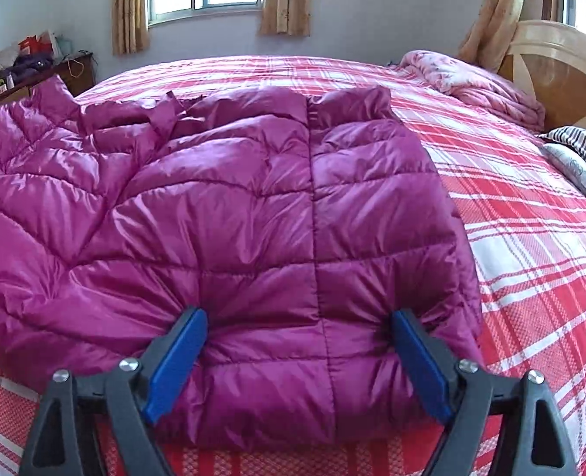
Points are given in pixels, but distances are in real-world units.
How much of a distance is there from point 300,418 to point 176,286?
0.258 ft

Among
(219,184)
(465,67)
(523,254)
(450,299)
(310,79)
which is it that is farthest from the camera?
(465,67)

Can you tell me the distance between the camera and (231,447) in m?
0.084

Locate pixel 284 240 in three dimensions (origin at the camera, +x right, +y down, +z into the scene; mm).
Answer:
(-4, 1, 128)

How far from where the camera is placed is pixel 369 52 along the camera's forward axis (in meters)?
1.589

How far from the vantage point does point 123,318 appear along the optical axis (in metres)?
0.099

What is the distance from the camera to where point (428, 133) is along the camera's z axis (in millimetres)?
337

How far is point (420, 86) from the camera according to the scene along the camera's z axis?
703 mm

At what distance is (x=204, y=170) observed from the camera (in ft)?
0.454

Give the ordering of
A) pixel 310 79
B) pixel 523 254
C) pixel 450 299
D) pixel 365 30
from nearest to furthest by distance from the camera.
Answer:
pixel 450 299 < pixel 523 254 < pixel 310 79 < pixel 365 30

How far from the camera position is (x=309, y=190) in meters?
0.149

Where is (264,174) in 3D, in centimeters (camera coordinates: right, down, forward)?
(-1.7, -3.7, 15.5)

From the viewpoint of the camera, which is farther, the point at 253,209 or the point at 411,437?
the point at 253,209

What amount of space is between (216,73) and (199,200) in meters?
0.661

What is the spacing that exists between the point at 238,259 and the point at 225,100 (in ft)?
0.527

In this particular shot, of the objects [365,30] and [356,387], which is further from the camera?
[365,30]

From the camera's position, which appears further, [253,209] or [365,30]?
[365,30]

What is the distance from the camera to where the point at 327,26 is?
146.7cm

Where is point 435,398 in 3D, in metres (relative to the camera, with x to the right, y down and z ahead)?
(0.044, 0.049, 0.062)

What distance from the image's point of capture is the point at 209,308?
0.380 feet

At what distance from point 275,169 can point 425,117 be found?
386mm

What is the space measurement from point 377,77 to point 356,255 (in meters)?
0.803

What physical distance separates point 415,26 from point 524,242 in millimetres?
2150
